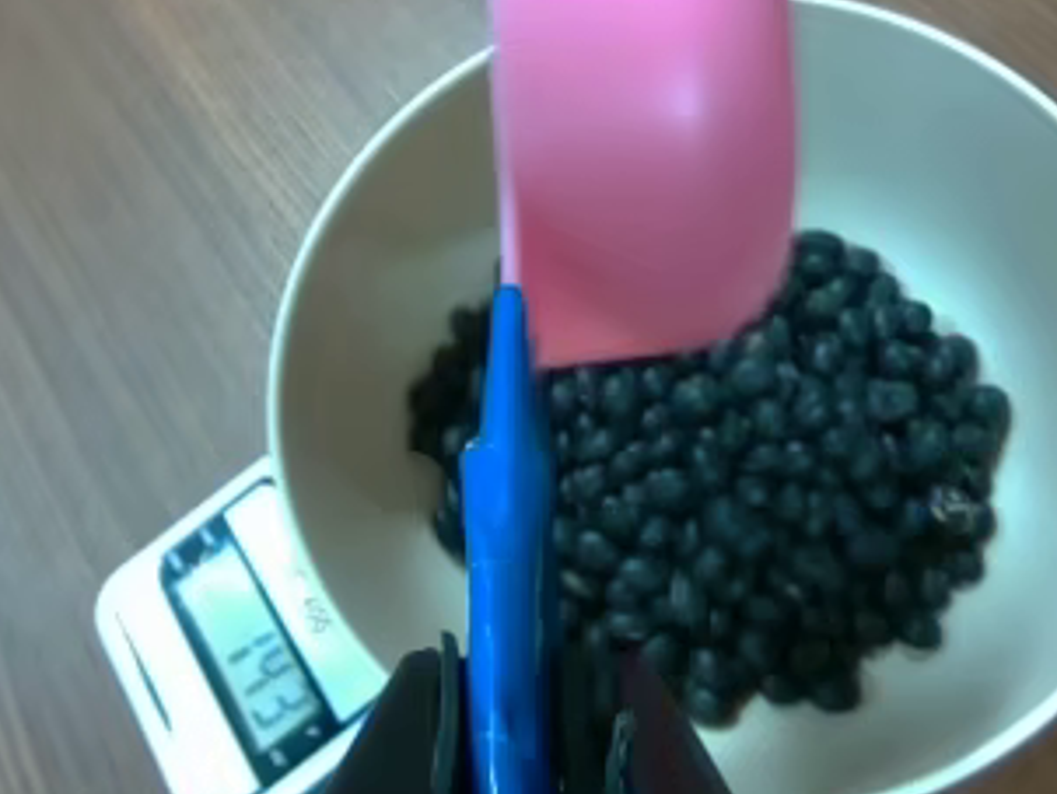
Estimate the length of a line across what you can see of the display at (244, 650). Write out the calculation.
True span: about 4.9 cm
Endpoints: (199, 567), (289, 733)
Span in pixels = sqrt((289 - 199)^2 + (733 - 567)^2) = 189 px
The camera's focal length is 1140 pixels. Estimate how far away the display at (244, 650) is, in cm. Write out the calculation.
Distance = focal length * true span / span in pixels = 1140 * 4.9 / 189 = 29.6 cm
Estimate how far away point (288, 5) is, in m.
0.409
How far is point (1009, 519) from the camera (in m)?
0.237
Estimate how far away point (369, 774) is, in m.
0.071
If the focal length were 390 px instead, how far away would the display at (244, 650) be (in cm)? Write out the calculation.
Distance = focal length * true span / span in pixels = 390 * 4.9 / 189 = 10.1 cm
